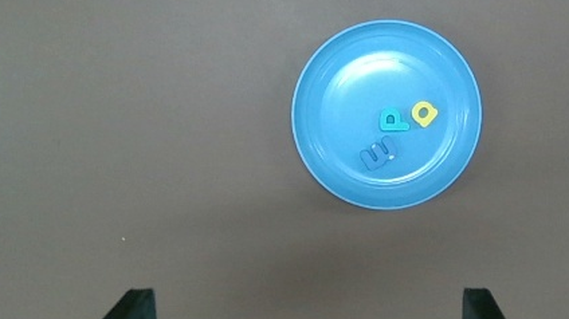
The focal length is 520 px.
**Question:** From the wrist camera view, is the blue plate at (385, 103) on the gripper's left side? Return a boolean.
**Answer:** False

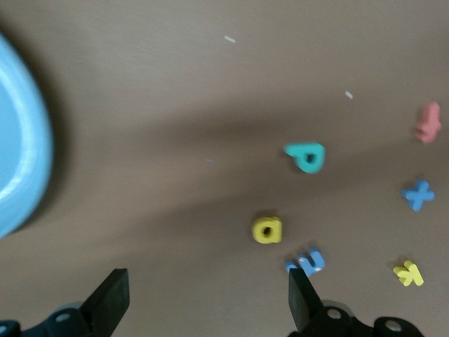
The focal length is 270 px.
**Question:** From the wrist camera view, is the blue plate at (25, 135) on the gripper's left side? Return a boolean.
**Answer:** True

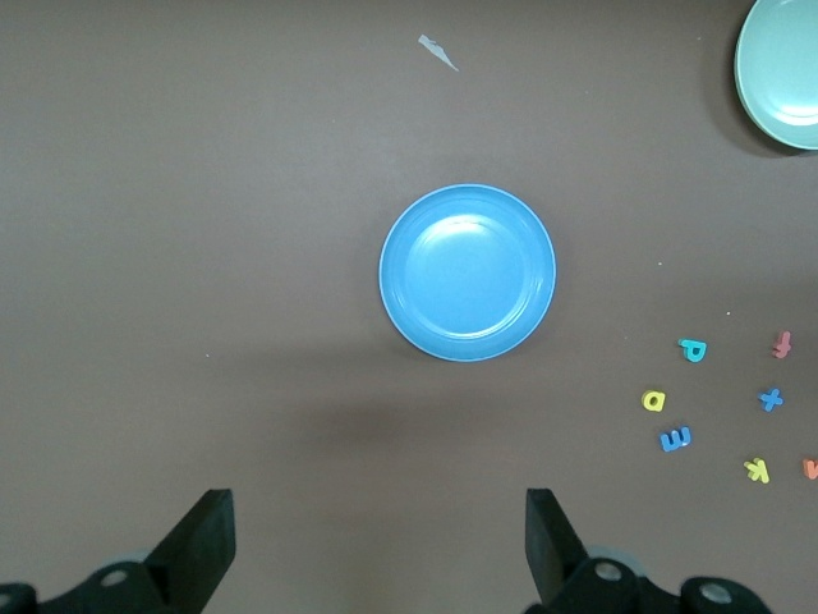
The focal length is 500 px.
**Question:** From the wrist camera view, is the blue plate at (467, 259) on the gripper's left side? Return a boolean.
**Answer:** False

